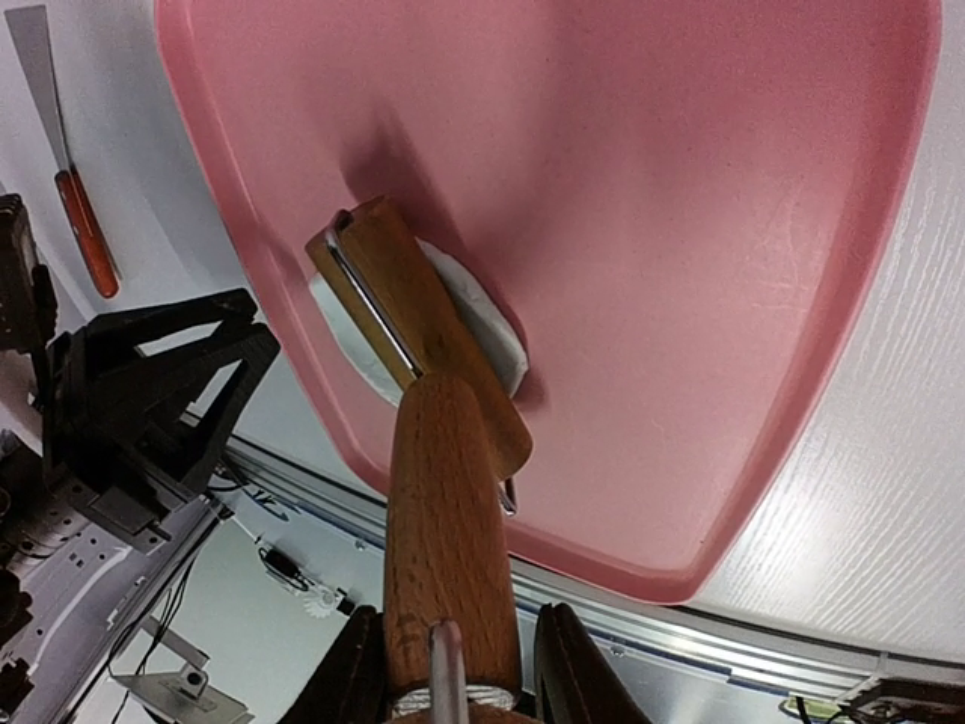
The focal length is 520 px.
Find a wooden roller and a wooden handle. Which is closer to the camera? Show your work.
Wooden roller: pixel (377, 242), depth: about 14.4 cm
Wooden handle: pixel (447, 558), depth: about 9.5 cm
Comparison: 9.5 < 14.4
Closer to the camera: wooden handle
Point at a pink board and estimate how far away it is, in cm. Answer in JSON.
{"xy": [665, 180], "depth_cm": 11.2}
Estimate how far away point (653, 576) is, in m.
0.248
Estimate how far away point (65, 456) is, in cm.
15.3
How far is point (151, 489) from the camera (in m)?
0.186
